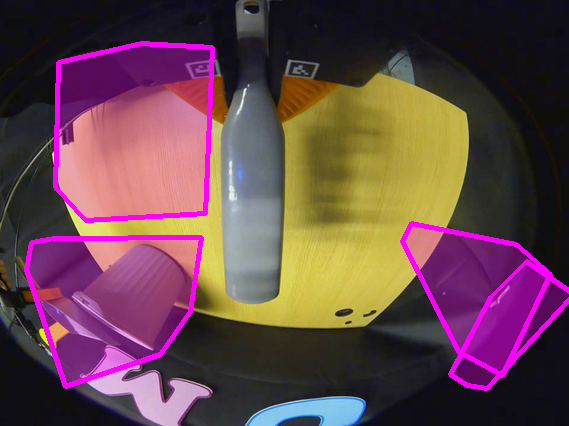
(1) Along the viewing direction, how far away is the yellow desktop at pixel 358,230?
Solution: Its depth is about 319 millimeters.
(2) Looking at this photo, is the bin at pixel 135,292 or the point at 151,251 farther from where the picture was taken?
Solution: The point at 151,251 is the farther one.
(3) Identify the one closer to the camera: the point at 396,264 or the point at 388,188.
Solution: The point at 388,188.
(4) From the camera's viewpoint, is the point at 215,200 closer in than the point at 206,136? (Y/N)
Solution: N
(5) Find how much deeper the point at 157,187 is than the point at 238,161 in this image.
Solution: By about 184 millimeters.
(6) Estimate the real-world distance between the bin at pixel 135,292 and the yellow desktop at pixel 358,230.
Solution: That's roughly 435 millimeters.
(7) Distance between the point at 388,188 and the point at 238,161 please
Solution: approx 262 millimeters
